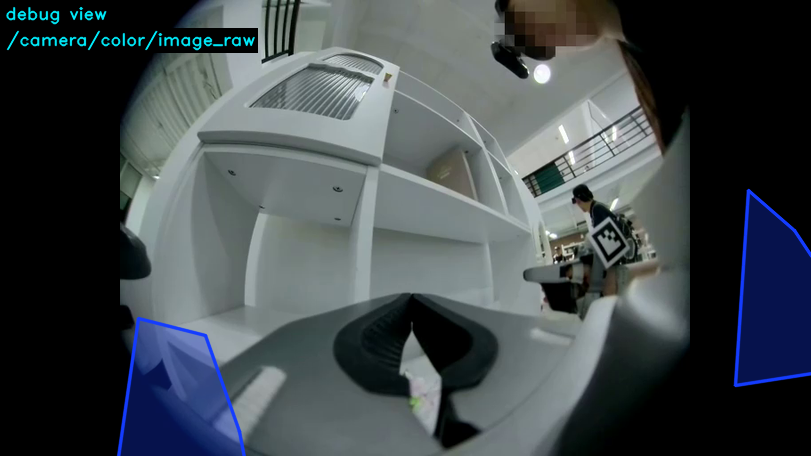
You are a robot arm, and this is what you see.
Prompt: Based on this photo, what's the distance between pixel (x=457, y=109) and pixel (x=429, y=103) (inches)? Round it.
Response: ~6 in

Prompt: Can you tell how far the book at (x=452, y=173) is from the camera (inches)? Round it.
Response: ~18 in

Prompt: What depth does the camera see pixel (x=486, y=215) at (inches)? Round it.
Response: ~13 in

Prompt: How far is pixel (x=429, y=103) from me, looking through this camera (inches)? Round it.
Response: ~21 in

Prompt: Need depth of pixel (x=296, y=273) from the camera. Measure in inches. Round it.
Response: ~11 in

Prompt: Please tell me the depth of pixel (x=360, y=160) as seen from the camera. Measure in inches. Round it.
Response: ~6 in

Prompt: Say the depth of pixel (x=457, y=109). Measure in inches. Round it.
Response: ~22 in

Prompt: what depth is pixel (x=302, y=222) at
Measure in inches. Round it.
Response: ~13 in

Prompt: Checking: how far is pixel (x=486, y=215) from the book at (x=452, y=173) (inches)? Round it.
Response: ~8 in

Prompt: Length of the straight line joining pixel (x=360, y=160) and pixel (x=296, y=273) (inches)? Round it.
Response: ~13 in

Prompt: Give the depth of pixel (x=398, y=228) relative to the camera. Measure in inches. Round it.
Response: ~17 in

